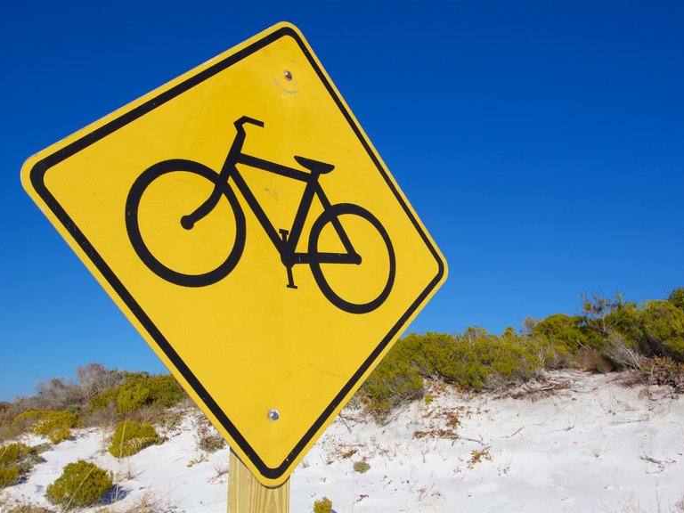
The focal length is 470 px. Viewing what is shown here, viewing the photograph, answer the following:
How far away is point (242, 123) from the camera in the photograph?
1573 mm

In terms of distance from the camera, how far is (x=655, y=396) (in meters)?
7.26

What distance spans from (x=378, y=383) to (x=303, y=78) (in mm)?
8265

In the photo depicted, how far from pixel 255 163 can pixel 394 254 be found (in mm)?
668

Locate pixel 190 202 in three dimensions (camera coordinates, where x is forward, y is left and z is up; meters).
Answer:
(1.35, 0.44, 0.16)

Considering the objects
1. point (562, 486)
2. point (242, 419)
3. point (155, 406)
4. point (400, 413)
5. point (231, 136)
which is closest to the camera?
point (242, 419)

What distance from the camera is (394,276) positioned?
1824mm

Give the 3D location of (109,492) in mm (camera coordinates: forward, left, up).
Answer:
(7583, 3774, -3828)

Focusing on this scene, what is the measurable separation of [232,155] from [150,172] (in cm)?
27

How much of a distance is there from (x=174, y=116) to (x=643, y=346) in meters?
9.09

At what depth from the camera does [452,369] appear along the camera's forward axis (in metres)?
9.32

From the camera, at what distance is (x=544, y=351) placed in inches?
357

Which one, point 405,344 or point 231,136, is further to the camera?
point 405,344

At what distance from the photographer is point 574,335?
1003 cm

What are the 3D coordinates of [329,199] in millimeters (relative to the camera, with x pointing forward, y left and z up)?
(1719, 48, 211)

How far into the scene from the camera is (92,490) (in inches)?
268

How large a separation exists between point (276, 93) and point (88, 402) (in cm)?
1550

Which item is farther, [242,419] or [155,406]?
[155,406]

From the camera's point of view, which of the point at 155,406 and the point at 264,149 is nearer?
the point at 264,149

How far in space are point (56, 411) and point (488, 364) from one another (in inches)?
459

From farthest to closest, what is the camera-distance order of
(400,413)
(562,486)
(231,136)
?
(400,413) > (562,486) > (231,136)

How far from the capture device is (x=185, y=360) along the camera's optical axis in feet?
3.97

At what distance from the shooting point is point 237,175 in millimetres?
1479
